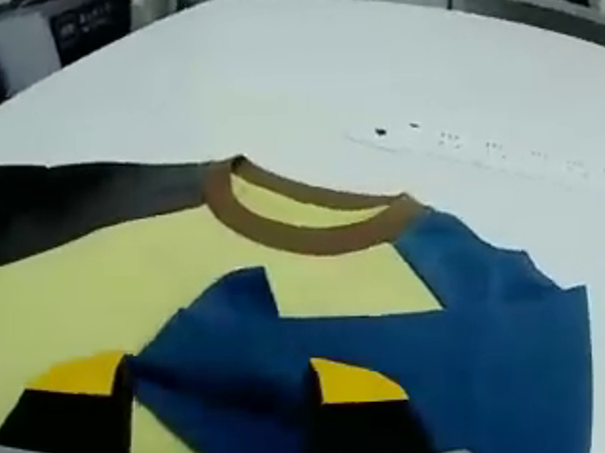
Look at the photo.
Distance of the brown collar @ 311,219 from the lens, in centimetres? around 24.2 cm
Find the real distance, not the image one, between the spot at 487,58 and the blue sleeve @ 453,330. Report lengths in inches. around 18.2 in
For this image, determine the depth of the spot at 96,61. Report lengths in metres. around 0.515 m
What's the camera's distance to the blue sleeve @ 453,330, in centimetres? around 18.3 cm
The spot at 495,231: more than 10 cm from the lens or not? yes
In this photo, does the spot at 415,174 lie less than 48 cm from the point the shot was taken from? yes
